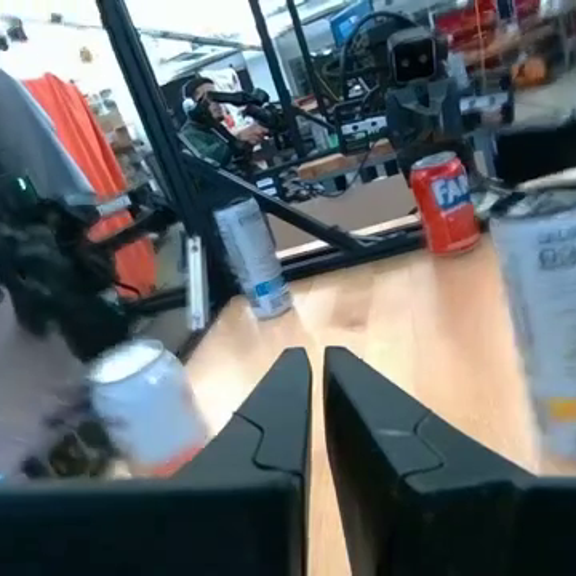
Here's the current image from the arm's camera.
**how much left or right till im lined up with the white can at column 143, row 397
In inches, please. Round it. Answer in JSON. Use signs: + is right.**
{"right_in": -4}

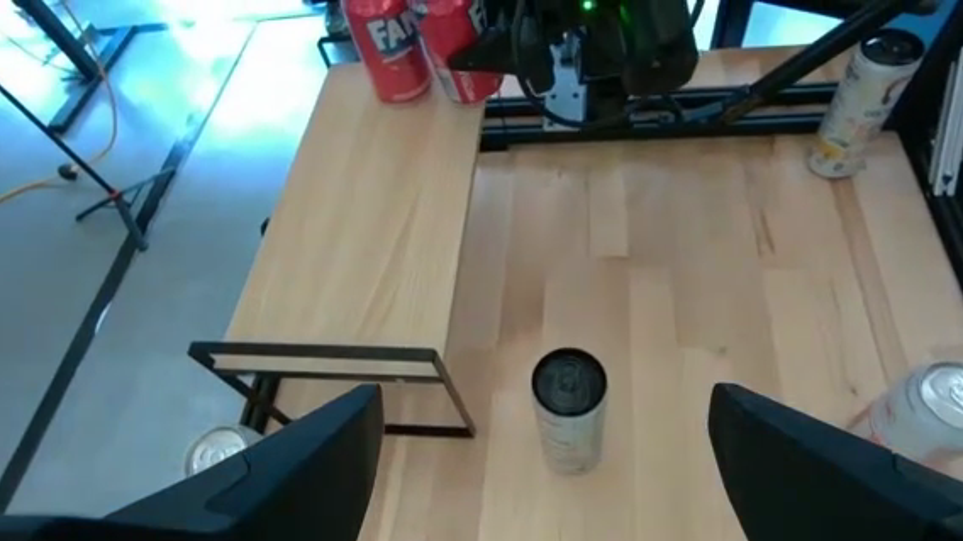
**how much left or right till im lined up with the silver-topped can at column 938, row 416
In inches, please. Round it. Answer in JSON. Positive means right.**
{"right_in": 12}

